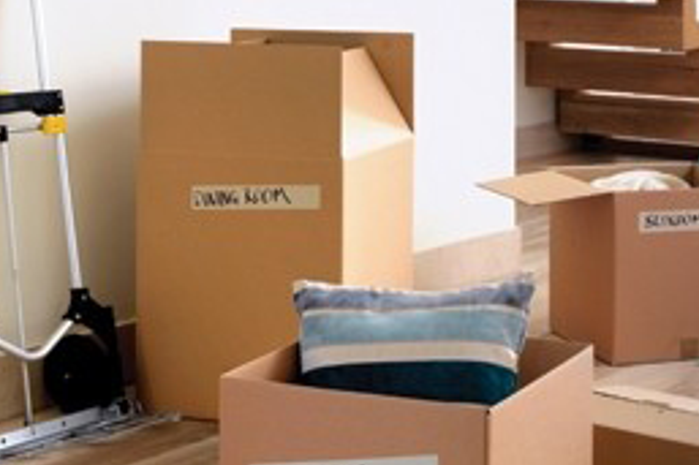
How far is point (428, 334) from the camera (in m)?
2.36
